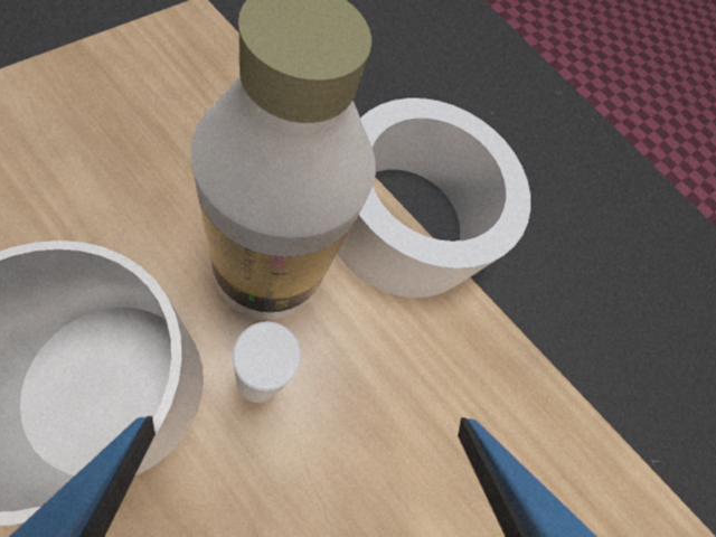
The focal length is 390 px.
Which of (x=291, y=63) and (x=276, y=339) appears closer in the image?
(x=291, y=63)

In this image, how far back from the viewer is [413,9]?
33.6cm

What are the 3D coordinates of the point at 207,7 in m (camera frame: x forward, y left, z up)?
(0.276, 0.112, 0.193)

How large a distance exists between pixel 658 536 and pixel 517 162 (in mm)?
208

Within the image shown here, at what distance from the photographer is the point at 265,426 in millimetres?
186

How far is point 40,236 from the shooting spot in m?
0.187

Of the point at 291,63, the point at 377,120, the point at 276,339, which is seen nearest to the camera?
the point at 291,63

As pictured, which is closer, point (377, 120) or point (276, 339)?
point (276, 339)

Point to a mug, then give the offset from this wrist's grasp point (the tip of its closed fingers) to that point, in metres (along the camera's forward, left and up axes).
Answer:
[25,377], offset (0.054, 0.137, -0.007)

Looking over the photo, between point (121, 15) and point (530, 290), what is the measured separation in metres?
0.334

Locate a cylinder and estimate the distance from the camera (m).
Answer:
[265,360], 0.122 m

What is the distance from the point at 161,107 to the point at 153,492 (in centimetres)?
21.7

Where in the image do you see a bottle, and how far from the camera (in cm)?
(284,154), 10.0 cm

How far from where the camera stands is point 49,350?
0.167 meters

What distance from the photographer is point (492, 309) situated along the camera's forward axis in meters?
0.246

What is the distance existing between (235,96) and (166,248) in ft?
0.433

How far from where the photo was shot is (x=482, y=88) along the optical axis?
0.321m

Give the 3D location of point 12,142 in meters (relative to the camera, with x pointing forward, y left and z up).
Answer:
(0.201, 0.198, 0.072)

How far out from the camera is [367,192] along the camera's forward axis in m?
0.127

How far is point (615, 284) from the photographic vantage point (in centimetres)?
28.1
